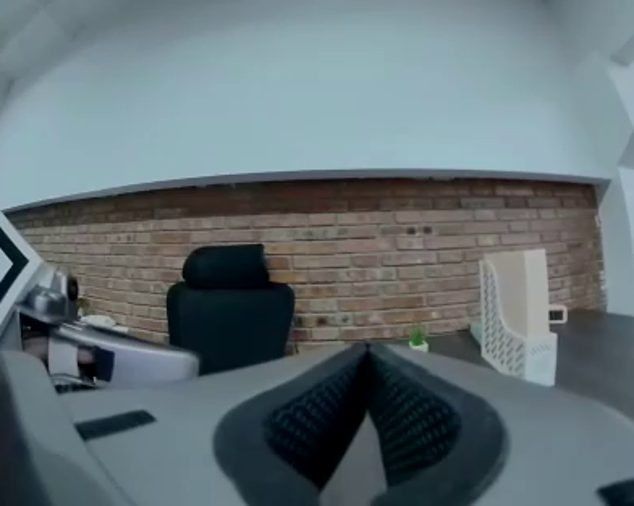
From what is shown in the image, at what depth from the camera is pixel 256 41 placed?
3.182ft

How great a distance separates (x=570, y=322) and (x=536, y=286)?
663 millimetres

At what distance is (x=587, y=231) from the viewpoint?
78.7cm

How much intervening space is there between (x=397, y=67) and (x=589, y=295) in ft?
5.005

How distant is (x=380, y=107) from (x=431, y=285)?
77.0cm

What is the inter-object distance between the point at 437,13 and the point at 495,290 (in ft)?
4.723

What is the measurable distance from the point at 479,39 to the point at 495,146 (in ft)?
2.218

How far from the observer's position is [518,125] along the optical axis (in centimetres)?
75.4

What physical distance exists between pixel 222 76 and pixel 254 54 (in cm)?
18.9

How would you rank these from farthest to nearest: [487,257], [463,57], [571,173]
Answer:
[463,57], [571,173], [487,257]

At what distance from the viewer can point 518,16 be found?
0.742 metres

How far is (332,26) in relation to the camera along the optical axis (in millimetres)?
914

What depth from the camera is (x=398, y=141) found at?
0.841 m

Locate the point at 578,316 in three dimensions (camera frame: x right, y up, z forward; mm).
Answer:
(1132, -335, 700)

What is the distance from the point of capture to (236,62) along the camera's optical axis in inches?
38.44

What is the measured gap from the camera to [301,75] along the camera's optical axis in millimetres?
919

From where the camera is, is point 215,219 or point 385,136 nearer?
point 385,136

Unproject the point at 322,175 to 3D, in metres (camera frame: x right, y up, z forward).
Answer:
(0.016, 0.303, 0.931)

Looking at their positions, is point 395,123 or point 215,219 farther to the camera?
point 215,219

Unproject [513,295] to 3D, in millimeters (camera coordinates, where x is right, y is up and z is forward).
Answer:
(455, -115, 459)

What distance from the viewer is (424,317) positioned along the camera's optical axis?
0.925 meters

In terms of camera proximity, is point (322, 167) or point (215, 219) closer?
point (322, 167)

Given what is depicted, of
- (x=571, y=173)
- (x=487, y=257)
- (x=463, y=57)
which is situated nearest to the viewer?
(x=487, y=257)
